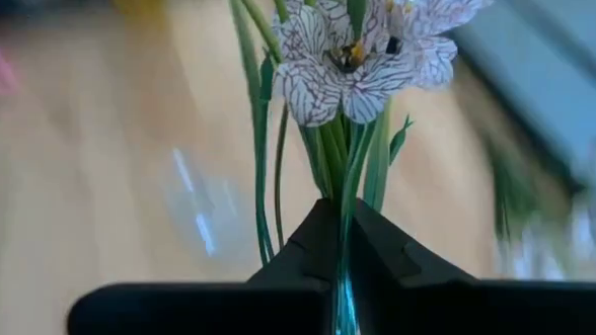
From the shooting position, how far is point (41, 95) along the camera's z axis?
46.9cm

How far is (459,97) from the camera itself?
1.391ft

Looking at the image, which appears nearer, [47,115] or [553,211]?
[553,211]

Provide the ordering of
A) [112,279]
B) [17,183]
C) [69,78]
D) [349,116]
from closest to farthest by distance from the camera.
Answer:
[349,116], [112,279], [17,183], [69,78]

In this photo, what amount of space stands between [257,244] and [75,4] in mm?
513

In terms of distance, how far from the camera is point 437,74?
0.093 meters

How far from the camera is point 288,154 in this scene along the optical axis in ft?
1.316

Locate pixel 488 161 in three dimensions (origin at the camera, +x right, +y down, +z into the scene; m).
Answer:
(0.223, -0.007, 0.381)

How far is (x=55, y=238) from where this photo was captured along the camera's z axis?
37.0 centimetres

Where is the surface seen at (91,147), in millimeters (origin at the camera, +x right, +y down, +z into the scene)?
(-265, -26, 423)

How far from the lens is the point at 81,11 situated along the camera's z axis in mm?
549

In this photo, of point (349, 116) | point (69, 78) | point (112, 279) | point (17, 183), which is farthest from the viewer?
point (69, 78)

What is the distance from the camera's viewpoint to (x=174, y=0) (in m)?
0.549

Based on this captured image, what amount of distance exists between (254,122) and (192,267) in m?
0.188

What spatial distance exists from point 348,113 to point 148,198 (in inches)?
13.97

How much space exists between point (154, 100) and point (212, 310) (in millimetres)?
470

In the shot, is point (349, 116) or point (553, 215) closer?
point (349, 116)

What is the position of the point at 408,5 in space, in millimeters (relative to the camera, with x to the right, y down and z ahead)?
(30, -44, 89)

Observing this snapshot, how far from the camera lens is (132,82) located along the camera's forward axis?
0.471m

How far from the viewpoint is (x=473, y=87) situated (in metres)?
0.429

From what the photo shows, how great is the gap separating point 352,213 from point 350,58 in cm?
4.3

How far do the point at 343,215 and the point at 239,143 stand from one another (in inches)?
13.09

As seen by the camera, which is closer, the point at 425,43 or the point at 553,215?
the point at 425,43
